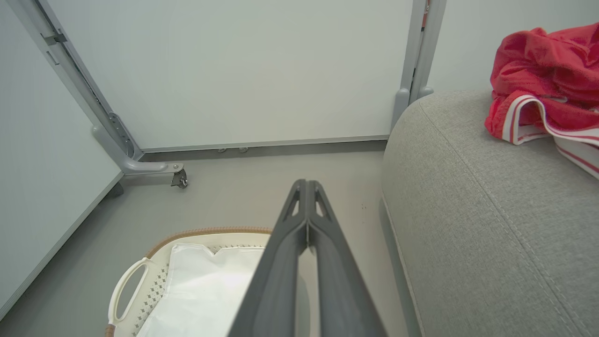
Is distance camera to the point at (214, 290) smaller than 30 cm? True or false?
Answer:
False.
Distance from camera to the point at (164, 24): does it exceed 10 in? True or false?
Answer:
True.
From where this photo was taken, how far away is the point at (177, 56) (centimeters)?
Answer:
65.7
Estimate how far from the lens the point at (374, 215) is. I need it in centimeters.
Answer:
63.1
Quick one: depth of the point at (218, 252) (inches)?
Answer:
19.0
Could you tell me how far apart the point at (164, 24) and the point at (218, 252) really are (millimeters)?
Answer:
606
